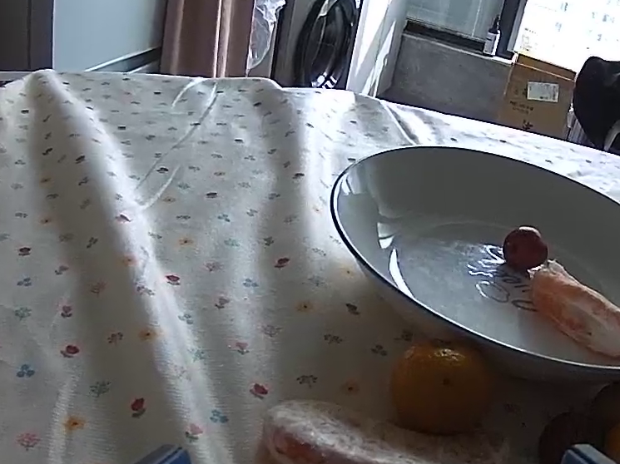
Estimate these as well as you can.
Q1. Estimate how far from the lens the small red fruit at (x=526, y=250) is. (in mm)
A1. 330 millimeters

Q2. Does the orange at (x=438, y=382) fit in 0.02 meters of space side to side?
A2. No

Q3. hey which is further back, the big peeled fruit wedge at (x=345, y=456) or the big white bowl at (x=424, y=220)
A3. The big white bowl

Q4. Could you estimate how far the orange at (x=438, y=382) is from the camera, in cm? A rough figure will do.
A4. 22 centimeters

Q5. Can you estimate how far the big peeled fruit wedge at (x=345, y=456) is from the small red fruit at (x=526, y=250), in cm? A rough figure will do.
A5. 18 centimeters

